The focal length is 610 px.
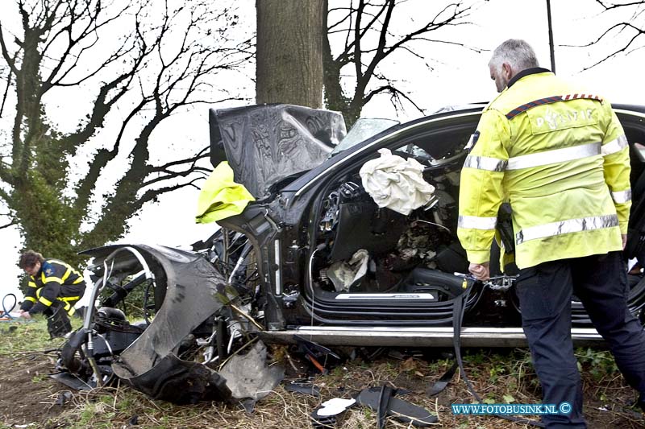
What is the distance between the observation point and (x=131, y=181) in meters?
16.7

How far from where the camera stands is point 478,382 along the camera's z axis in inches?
143

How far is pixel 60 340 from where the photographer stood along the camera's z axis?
6227mm

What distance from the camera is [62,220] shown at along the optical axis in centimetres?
1429

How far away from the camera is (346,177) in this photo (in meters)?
4.15

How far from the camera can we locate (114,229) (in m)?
15.6

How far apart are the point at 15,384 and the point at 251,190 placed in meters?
2.34

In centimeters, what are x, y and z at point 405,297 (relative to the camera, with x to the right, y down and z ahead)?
(52, 52, 384)

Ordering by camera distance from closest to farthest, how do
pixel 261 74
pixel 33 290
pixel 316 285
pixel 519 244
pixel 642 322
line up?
pixel 519 244, pixel 642 322, pixel 316 285, pixel 261 74, pixel 33 290

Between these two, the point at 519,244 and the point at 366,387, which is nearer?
the point at 519,244

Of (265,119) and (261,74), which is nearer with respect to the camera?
(265,119)

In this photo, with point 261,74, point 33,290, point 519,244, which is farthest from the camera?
point 33,290

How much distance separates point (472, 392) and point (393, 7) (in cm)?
1495

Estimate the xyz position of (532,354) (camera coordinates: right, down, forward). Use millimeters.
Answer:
(1003, 670, 2928)

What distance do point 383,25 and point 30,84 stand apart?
30.2 ft

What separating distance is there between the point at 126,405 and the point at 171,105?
1436 cm

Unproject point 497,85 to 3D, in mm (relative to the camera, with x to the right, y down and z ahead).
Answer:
(921, -677, 3219)

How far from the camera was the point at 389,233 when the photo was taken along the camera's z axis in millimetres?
4285

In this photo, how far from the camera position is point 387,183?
3891mm

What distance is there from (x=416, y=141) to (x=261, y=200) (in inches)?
43.7

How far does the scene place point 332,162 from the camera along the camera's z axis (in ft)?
13.1

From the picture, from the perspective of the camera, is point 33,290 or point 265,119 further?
point 33,290

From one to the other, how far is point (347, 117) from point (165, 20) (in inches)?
233
